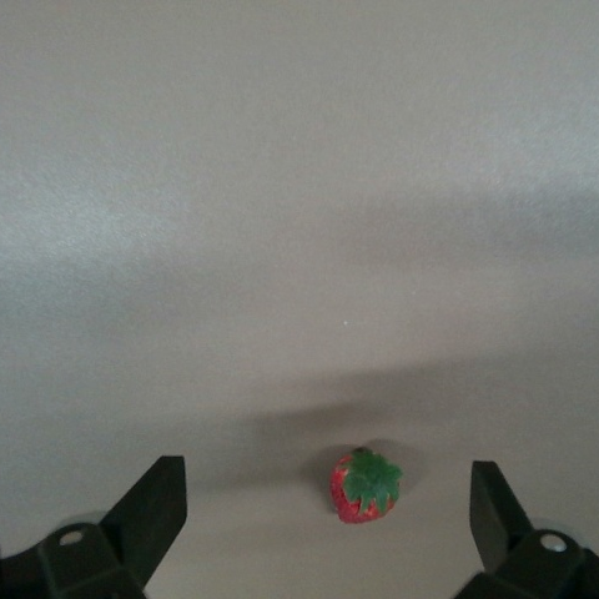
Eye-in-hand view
**Question:** Planning a pinch grasp: is the strawberry near (365, 483) narrower than the 2 inches finger gap? Format: JSON
**Answer:** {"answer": true}

**Question:** Let me know the depth of the strawberry near (365, 483). Use inches. Format: JSON
**Answer:** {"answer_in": 8.4}

